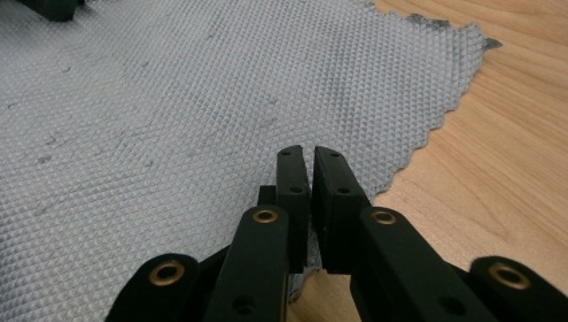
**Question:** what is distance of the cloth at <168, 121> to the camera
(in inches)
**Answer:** 4.7 inches

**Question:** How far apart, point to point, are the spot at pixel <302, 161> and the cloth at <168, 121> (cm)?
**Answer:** 6.3 centimeters

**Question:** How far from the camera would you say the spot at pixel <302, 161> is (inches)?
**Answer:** 3.6 inches

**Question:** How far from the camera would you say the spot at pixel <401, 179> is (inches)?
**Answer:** 4.6 inches

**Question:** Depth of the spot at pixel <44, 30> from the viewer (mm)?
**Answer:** 166 millimeters

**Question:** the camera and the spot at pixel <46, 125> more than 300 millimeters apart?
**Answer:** nope

